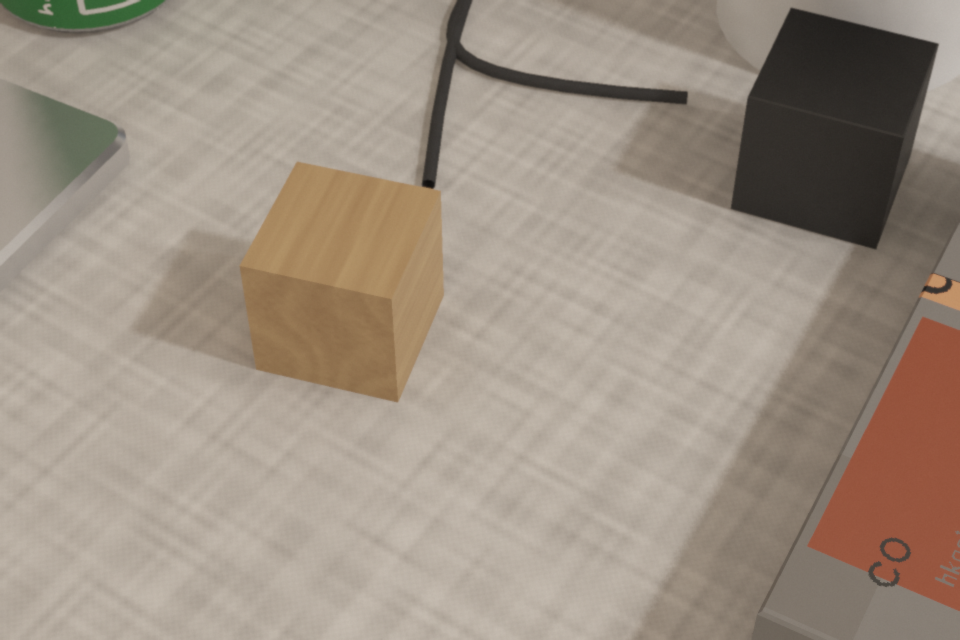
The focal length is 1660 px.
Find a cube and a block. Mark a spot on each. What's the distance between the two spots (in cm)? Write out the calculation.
Cube: pixel (345, 280), depth ~ 41.5 cm
Block: pixel (832, 126), depth ~ 45.2 cm
Gap in the image plane ~ 13.7 cm
Depth gap = 45.2 - 41.5 = 3.7 cm
Total distance = sqrt(gap in the image plane**2 + depth gap**2) = sqrt(13.7**2 + 3.7**2) = 14.2 cm
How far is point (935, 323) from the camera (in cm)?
41.2
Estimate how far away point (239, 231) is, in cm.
48.4
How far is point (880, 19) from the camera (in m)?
0.499
